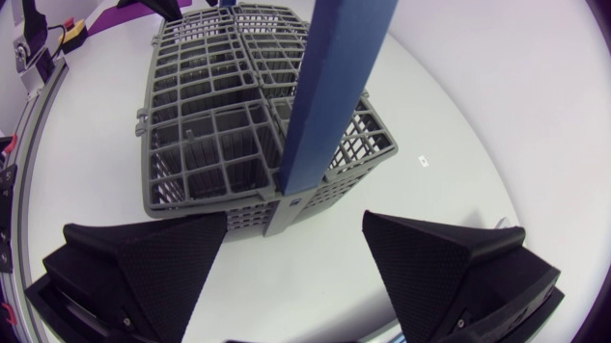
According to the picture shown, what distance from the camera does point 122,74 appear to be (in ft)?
0.810

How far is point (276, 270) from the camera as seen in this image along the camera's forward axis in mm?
191

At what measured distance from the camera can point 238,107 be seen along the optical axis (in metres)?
0.120

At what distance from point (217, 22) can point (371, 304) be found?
0.321 m

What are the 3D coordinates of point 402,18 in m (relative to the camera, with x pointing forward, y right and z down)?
(0.493, 0.297, -0.452)

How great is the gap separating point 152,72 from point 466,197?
445 mm

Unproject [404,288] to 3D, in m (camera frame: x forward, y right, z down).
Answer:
(0.066, 0.036, 0.043)

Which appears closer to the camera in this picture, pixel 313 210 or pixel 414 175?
pixel 313 210

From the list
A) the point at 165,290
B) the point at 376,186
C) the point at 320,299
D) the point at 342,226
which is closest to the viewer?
the point at 165,290

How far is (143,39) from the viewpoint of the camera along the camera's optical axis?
297 mm

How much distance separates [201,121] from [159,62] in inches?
2.94

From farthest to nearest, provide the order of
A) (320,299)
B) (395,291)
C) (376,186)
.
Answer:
(376,186) > (320,299) > (395,291)

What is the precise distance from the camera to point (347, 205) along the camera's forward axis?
0.241 meters

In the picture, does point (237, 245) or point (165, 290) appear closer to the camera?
point (165, 290)

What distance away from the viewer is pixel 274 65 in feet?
0.501

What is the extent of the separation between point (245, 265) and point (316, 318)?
0.280 feet

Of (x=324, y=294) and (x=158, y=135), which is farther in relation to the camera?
(x=324, y=294)

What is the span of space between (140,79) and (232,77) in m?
0.257

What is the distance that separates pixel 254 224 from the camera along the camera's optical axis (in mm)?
160

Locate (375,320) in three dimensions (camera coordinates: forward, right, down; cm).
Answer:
(18.5, 7.6, 15.9)

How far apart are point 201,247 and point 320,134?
0.063 m

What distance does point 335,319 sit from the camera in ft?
0.588

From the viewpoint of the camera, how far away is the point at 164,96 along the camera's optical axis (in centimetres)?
11.4
